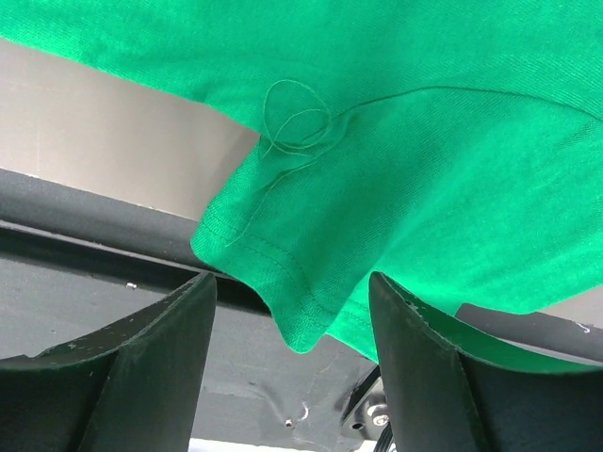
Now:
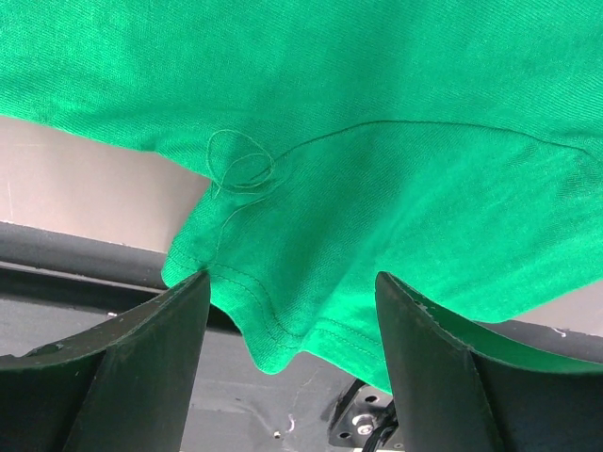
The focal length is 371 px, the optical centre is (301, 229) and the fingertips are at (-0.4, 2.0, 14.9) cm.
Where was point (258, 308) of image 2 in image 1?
[291, 284]
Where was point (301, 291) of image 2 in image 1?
[342, 265]
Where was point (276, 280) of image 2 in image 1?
[313, 253]
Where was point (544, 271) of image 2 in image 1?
[579, 261]
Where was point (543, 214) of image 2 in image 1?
[587, 200]
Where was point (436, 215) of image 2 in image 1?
[481, 194]
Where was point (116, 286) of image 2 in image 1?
[134, 257]
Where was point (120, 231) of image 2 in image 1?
[151, 191]
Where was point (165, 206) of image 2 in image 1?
[204, 165]
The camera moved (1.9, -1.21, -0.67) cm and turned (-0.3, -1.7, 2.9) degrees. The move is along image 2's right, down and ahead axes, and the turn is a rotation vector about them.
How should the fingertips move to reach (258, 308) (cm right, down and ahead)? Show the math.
Same point in image 1: (291, 284)
Lens distortion: small
Without the rotation = (291, 284) rotated by (0.3, 1.7, -2.9) degrees = (305, 282)
Disparity in x = 305 − 258 = 47 px
Pixels from centre = 305 − 301 = 4 px
Depth = (focal length × move right − pixels from centre × move ahead) ÷ disparity = (371 × 1.9 − 4 × (-0.67)) ÷ 47 = (704.9 − (-2.68)) ÷ 47 = 707.58 ÷ 47 = 15.1 cm
Right of the camera = (x − centre x) × depth ÷ focal length = (258 − 301) × 15.1 ÷ 371 = -1.8 cm
Down from the camera = (y − centre y) × depth ÷ focal length = (308 − 229) × 15.1 ÷ 371 = 3.2 cm
Offset = (right, down, depth) − fingertips = (-1.8, 3.2, 15.1) − (-0.4, 2.0, 14.9) = (-1.4, 1.2, 0.2) cm
Between the fingers? yes
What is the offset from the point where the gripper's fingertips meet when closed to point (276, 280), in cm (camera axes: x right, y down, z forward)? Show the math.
Same point in image 1: (313, 253)
Lens distortion: small
Without the rotation = (313, 253) rotated by (0.3, 1.7, -2.9) degrees = (325, 250)
Disparity in x = 325 − 276 = 49 px
Pixels from centre = 325 − 301 = 24 px
Depth = (focal length × move right − pixels from centre × move ahead) ÷ disparity = (371 × 1.9 − 24 × (-0.67)) ÷ 49 = (704.9 − (-16.08)) ÷ 49 = 720.98 ÷ 49 = 14.7 cm
Right of the camera = (x − centre x) × depth ÷ focal length = (276 − 301) × 14.7 ÷ 371 = -1.0 cm
Down from the camera = (y − centre y) × depth ÷ focal length = (280 − 229) × 14.7 ÷ 371 = 2.0 cm
Offset = (right, down, depth) − fingertips = (-1.0, 2.0, 14.7) − (-0.4, 2.0, 14.9) = (-0.6, 0.0, -0.2) cm
Between the fingers? yes
